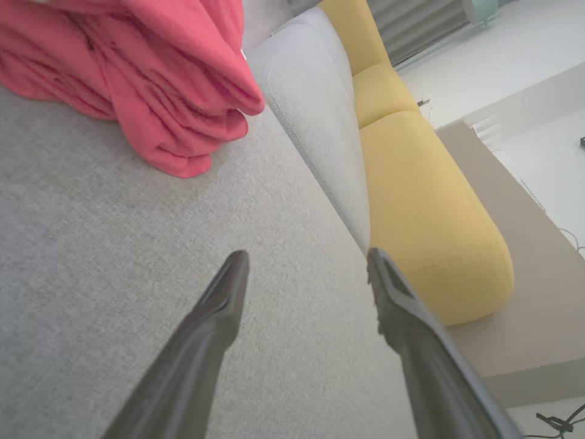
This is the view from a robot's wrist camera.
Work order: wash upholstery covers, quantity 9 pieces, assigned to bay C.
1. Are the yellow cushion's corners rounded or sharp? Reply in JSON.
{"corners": "rounded"}
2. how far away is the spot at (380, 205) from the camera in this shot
105.7 centimetres
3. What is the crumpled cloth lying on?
The crumpled cloth is lying on a grey fabric surface.
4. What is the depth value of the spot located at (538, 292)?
85.3 centimetres
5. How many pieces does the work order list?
The work order lists 9 pieces.
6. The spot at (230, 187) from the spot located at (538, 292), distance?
103.3 centimetres
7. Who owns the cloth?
The photo can't show who owns the cloth.
